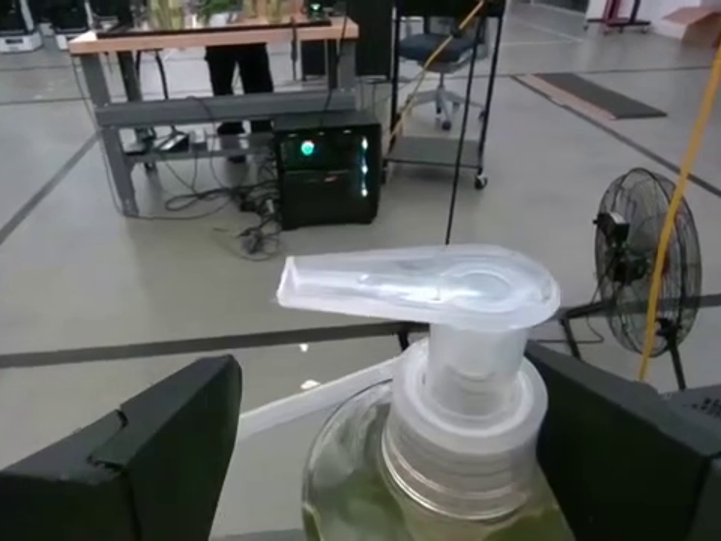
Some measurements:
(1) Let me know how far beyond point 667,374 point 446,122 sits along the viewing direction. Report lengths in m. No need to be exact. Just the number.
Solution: 2.0
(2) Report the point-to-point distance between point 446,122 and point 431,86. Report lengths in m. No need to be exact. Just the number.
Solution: 0.4
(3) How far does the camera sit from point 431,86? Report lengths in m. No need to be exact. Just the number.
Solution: 3.7
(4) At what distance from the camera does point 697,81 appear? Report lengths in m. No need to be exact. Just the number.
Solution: 4.3
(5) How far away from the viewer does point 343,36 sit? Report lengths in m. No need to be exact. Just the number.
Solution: 2.1
